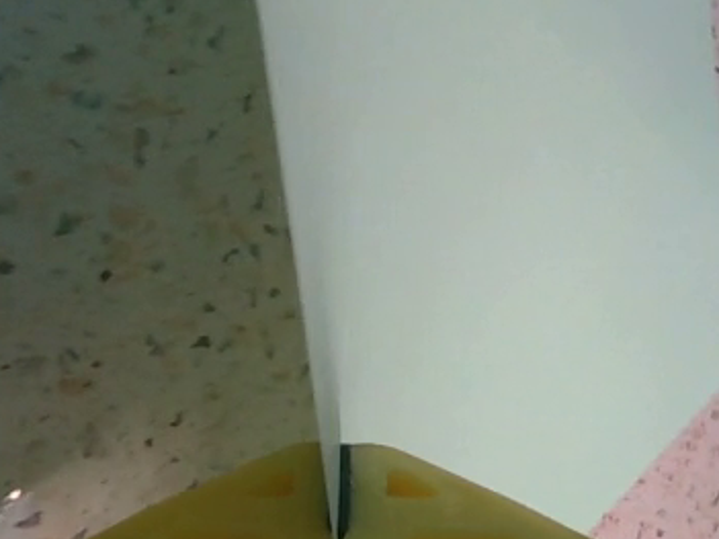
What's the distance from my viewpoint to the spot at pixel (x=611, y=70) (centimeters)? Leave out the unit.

17.2

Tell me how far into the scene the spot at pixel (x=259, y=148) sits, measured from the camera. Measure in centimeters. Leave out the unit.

11.4

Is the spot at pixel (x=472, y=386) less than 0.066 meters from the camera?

no

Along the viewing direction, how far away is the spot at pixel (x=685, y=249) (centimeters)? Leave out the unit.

20.7

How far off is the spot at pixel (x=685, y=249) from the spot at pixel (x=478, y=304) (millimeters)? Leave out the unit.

80

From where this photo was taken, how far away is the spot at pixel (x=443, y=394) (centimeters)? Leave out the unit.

15.3

